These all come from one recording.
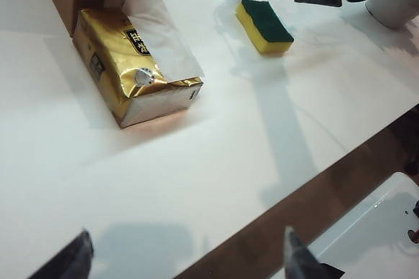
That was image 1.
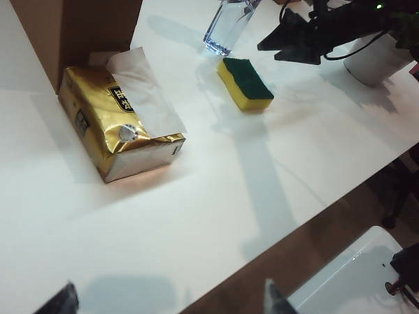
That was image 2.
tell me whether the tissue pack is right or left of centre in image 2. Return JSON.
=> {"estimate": "left"}
